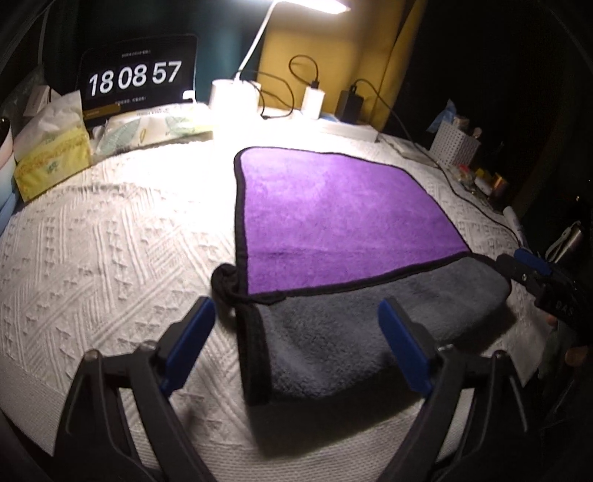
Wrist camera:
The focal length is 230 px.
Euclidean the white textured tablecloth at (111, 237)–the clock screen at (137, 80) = 33.2cm.
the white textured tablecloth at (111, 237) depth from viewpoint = 14.7cm.
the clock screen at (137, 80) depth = 25.7cm.
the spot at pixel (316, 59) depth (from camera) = 35.6cm.
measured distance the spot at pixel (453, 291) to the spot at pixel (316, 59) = 46.8cm.
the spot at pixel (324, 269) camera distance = 17.7cm.
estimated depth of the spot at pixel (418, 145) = 49.9cm.
